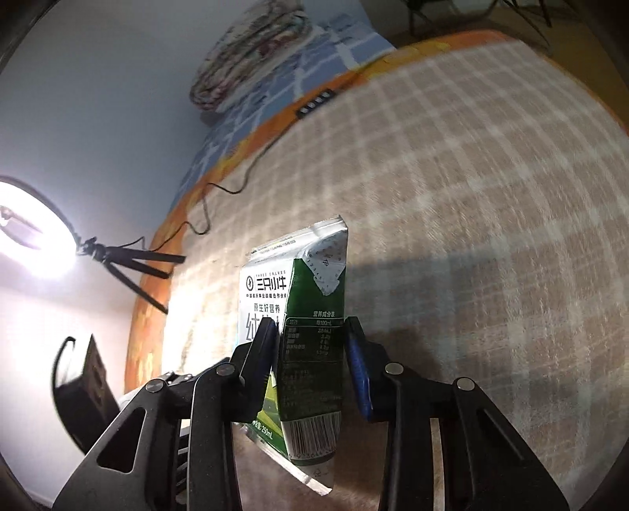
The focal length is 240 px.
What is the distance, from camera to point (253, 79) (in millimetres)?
889

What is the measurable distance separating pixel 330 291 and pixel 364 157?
15.0 cm

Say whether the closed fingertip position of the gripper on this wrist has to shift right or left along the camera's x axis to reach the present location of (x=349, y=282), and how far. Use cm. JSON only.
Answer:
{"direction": "right", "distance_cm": 2.7}

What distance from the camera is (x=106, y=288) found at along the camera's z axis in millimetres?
627

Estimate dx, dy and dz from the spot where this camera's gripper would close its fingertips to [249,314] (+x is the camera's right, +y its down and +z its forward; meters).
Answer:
(-0.038, -0.004, 0.014)

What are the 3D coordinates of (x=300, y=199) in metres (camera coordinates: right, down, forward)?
(-0.009, -0.061, 0.236)

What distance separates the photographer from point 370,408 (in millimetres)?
65

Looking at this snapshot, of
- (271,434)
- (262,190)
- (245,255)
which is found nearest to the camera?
(271,434)

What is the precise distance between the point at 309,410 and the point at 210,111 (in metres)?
1.354

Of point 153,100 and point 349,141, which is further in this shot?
point 153,100

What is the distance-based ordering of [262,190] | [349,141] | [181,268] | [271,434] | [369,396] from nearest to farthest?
[369,396]
[271,434]
[349,141]
[262,190]
[181,268]

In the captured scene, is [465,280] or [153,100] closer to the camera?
[465,280]

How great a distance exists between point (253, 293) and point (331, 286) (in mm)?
54

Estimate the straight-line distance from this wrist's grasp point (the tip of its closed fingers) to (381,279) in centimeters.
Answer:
5.6

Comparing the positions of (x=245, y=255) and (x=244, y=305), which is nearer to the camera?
(x=244, y=305)

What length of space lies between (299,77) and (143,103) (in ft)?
3.018

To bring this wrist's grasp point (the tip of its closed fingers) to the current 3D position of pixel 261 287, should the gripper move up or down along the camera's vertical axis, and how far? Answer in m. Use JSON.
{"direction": "up", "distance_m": 0.022}

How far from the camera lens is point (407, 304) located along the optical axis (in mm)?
134

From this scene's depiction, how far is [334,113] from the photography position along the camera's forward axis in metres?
0.264

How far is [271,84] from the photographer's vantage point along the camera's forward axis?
2.295 ft

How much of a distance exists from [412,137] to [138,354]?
72.2 centimetres

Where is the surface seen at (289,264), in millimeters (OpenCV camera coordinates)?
(-9, 2, 113)

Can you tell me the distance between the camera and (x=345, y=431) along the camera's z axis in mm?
122

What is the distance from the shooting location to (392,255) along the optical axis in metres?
0.152

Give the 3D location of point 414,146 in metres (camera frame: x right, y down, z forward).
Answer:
(0.088, -0.095, 0.171)

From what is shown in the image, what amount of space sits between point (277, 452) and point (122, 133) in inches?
48.96

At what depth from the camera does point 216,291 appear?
0.276 m
